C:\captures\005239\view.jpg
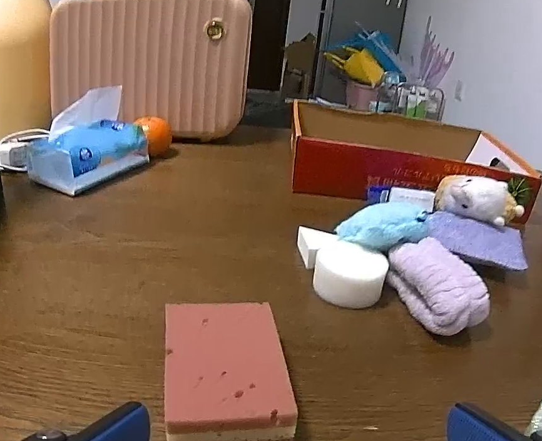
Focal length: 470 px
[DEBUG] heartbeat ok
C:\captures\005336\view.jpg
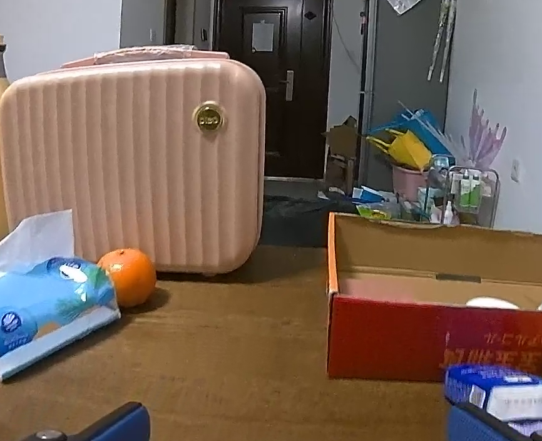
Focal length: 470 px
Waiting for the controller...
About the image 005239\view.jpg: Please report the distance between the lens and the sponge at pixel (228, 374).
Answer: It's roughly 248 mm from the lens.
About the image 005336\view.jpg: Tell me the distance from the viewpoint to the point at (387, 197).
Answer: I'd estimate 2864 mm.
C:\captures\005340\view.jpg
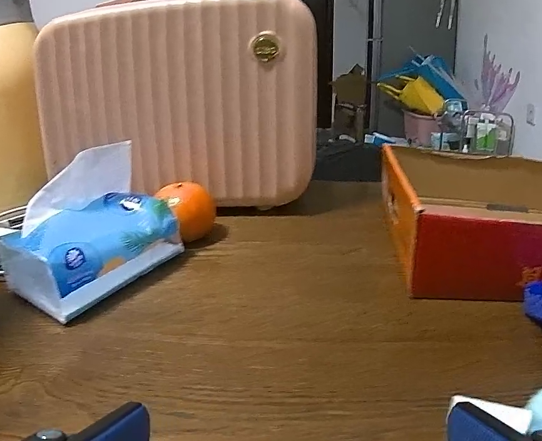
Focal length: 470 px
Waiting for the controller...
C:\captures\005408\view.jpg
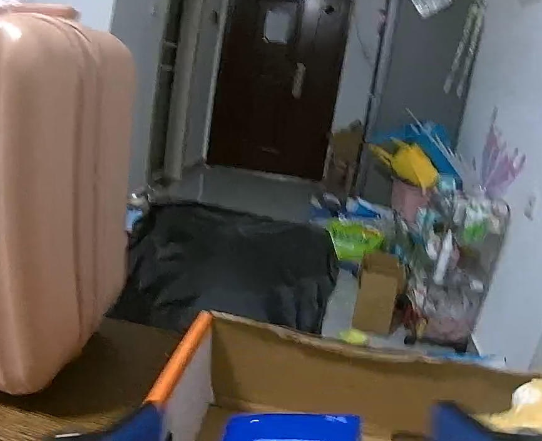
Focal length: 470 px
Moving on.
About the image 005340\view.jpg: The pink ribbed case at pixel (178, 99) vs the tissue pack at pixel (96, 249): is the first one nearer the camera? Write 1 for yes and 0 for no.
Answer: 0
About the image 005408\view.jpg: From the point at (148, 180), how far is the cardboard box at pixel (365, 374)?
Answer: The distance is about 3365 mm.
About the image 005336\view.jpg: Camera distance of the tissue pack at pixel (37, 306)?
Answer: It's 341 mm away.
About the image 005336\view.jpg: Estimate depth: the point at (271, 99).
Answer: I'd say 4703 mm.
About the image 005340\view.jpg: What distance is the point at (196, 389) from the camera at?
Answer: Maybe 257 mm.
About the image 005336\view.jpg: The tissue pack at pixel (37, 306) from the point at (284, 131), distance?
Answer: It comes to 4560 mm.
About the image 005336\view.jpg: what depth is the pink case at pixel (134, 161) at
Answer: About 474 mm from the camera.
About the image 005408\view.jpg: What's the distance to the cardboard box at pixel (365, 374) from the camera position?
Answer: The cardboard box at pixel (365, 374) sits about 275 mm away.
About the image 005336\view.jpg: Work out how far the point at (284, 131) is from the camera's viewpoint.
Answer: Roughly 4783 mm.
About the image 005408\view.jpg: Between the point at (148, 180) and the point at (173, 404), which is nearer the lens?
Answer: Should be the point at (173, 404).
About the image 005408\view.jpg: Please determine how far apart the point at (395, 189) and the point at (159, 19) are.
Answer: They're about 1921 mm apart.
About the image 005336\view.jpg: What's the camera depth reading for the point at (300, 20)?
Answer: The depth is 4440 mm.
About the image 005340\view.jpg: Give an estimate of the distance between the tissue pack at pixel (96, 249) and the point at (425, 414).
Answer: Estimated: 253 mm.
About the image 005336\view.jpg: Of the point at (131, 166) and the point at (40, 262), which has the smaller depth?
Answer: The point at (40, 262), I think.
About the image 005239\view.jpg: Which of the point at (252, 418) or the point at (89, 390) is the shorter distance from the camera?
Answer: The point at (252, 418), by the look of it.
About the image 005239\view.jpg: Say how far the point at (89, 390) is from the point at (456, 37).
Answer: I get 2288 mm.
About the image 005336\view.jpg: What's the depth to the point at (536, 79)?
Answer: I'd estimate 1572 mm.
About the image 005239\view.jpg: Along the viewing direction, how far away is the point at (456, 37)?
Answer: Maybe 2051 mm.
